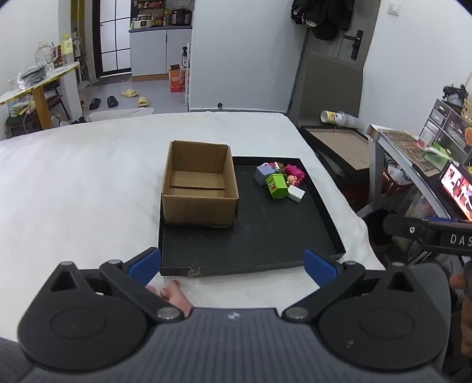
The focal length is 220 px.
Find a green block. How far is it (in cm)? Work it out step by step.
Pixel: (276, 182)
Edge pixels: (273, 174), (282, 198)
Span in the image = sqrt((282 - 273)**2 + (198 - 174)**2) = 26 px
Actual span ~ 6.9 cm
Depth = focal length * actual span / span in the image = 220 * 6.9 / 26 = 58.4 cm
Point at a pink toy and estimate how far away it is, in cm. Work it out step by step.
Pixel: (291, 169)
Edge pixels: (285, 166), (303, 179)
Span in the image = sqrt((303 - 285)**2 + (179 - 166)**2) = 22 px
Actual span ~ 6.9 cm
Depth = focal length * actual span / span in the image = 220 * 6.9 / 22 = 69.0 cm
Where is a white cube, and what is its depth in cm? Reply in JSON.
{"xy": [295, 193], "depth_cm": 59.5}
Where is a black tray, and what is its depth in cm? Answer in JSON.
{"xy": [271, 233], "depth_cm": 51.6}
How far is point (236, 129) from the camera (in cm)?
85.1
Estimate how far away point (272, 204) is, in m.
0.586
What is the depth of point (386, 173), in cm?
68.0
